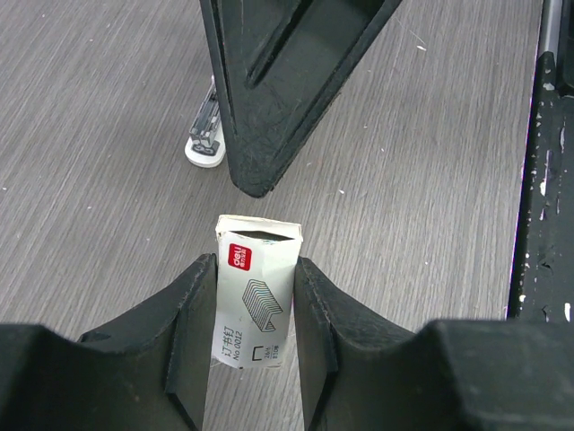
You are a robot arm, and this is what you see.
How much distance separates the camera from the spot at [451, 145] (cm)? 31.3 centimetres.
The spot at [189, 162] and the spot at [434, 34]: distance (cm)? 24.6 centimetres.
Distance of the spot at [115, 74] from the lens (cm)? 32.2 centimetres.
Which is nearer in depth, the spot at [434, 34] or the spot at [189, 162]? The spot at [189, 162].
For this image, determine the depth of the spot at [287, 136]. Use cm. 12.5 centimetres.
